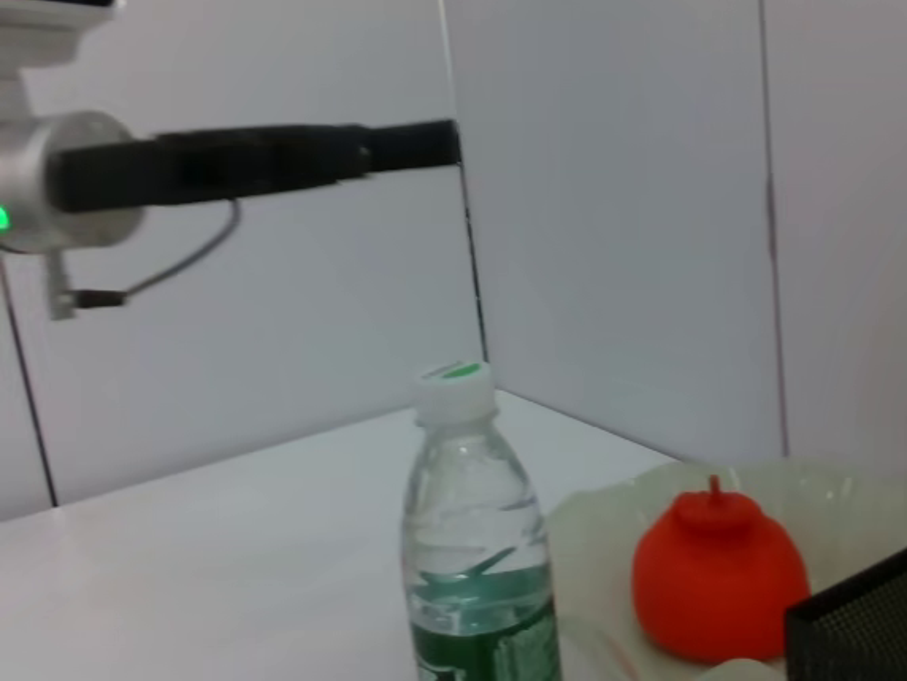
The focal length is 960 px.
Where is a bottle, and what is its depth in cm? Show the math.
Pixel: (478, 556)
Endpoints: (402, 535), (540, 519)
Size in pixels = √((540 - 402)² + (535 - 519)²) = 139 px
Real size ≈ 5.4 cm
Distance = focal length · real size / size in pixels = 960 · 5.4 / 139 = 37.3 cm
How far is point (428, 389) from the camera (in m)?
0.360
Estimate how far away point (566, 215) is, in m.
0.789
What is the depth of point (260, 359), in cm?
86.5
